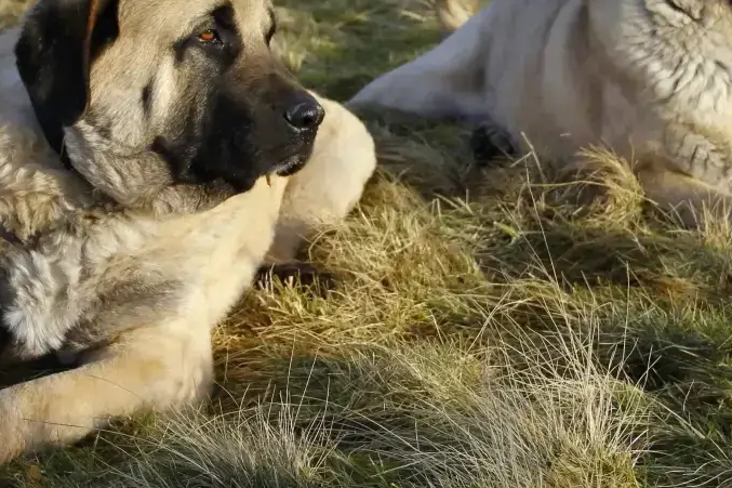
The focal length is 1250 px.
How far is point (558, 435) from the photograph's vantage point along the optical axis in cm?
248

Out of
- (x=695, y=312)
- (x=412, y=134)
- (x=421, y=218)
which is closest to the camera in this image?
(x=695, y=312)

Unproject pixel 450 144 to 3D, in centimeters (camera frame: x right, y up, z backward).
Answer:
(34, 40, -497)

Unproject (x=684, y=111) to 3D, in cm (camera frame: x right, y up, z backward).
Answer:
(106, 44, -413)

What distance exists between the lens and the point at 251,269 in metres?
3.64

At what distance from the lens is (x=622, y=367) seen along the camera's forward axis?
288cm

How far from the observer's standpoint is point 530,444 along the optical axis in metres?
2.46

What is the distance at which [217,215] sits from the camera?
3.32 metres

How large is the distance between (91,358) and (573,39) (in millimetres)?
2289

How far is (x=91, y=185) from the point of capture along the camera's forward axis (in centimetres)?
306

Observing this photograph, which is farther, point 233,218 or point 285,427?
point 233,218

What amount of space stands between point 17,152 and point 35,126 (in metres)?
0.08

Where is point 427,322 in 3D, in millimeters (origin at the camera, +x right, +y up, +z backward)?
(165, -210, -3372)

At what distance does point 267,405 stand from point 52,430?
477 mm

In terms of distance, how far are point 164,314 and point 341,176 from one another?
1168mm

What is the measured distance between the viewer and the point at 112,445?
2.75 meters

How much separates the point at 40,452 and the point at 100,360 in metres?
0.30

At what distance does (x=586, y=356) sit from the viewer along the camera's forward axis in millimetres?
2893

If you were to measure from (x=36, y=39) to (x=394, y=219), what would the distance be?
1.38 m

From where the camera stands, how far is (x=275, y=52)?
340cm

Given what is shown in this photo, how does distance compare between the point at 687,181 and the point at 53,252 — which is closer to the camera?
the point at 53,252

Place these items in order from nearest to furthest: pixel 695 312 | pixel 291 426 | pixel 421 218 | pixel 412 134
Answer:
pixel 291 426, pixel 695 312, pixel 421 218, pixel 412 134

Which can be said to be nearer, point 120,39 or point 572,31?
point 120,39
